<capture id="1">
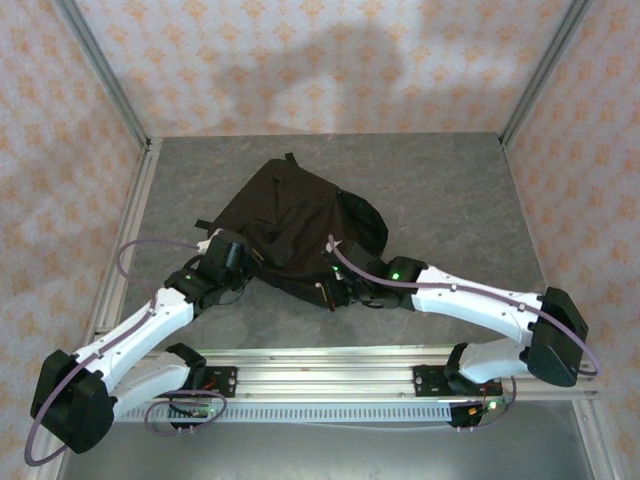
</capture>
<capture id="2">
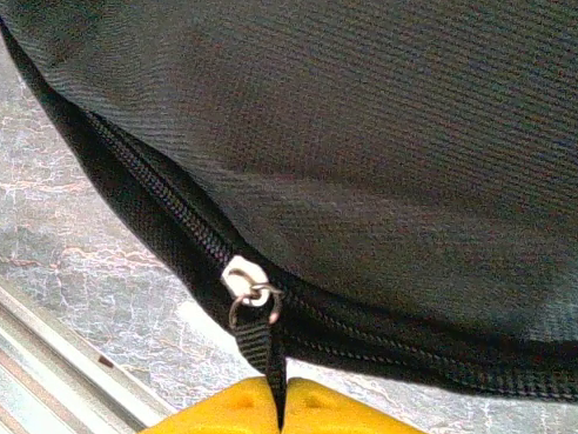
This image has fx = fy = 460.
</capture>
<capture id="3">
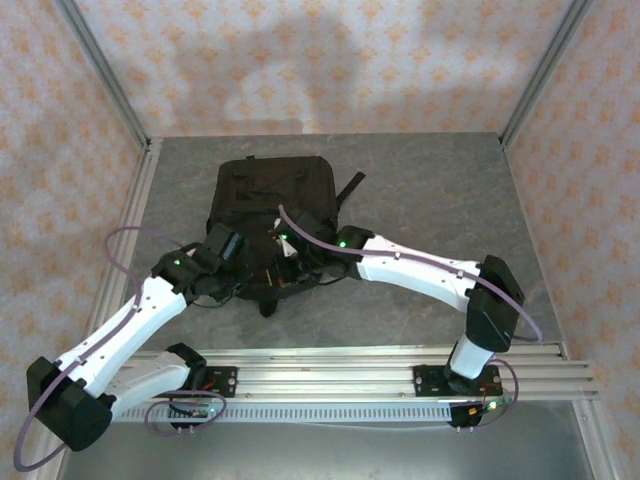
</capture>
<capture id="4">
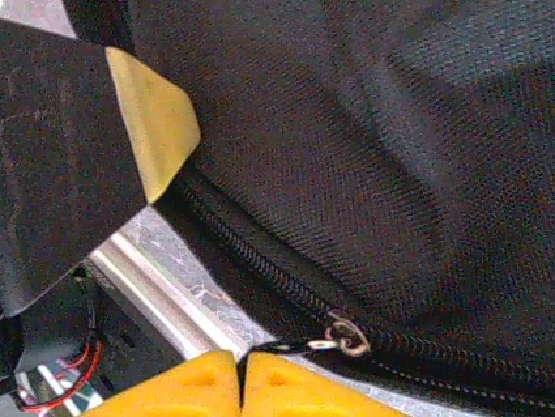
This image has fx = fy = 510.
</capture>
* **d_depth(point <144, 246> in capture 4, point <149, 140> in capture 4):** 222 millimeters
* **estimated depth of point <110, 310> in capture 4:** 345 millimeters
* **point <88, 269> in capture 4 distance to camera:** 361 millimeters
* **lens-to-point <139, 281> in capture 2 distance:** 254 millimeters
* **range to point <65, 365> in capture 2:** 267 millimeters
